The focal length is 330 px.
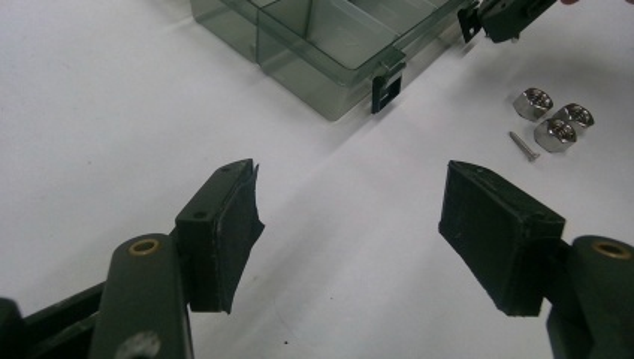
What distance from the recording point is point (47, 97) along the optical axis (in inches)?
6.63

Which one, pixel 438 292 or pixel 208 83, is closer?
pixel 438 292

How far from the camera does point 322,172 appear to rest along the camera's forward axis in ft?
0.58

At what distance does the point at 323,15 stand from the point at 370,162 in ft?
0.33

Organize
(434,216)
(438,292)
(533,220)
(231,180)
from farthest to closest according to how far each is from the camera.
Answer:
1. (434,216)
2. (438,292)
3. (231,180)
4. (533,220)

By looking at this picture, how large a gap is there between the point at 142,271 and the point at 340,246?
10.4 centimetres

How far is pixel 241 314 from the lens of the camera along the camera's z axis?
0.13 meters

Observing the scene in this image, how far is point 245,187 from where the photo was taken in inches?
3.78

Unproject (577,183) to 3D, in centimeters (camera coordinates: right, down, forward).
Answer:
(16.7, 0.2, 20.6)

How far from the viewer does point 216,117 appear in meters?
0.18

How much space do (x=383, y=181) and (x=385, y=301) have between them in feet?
0.21

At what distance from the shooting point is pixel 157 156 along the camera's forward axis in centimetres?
16.3

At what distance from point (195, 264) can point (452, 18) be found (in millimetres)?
261

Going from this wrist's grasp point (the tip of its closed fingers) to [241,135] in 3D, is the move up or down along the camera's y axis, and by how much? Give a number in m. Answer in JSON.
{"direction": "up", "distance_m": 0.026}

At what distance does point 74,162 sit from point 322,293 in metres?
0.13

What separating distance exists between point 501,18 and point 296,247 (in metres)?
0.18

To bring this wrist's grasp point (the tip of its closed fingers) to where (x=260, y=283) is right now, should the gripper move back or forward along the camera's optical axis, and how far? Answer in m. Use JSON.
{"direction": "forward", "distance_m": 0.029}

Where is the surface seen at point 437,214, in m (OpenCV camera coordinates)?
(0.065, 0.019, 0.175)

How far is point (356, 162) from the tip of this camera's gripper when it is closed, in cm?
7.4

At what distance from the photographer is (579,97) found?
254mm

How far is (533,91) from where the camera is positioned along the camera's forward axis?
0.23m

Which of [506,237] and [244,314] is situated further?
[244,314]

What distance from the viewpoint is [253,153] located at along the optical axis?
0.17 m

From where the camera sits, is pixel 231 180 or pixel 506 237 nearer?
pixel 506 237

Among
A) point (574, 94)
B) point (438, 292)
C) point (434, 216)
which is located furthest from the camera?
point (574, 94)

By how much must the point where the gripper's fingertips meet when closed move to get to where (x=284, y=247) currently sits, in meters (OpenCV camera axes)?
(-0.025, 0.030, 0.040)

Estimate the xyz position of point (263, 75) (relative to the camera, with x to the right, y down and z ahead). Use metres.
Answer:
(-0.034, -0.066, 0.204)
